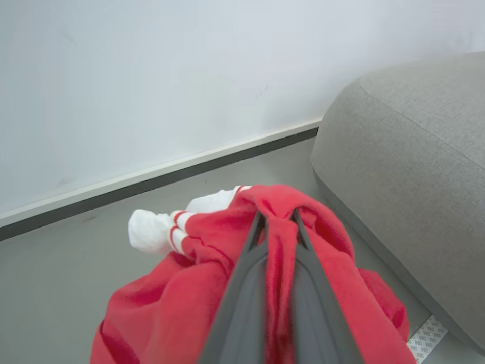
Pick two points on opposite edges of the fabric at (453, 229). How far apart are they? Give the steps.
True span ≈ 53.6 cm
Opposite edges: (453, 58), (453, 332)
Span in the image = 332 - 58 = 274 px
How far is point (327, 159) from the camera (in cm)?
55.3
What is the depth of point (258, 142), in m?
0.747
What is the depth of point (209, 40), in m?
0.483
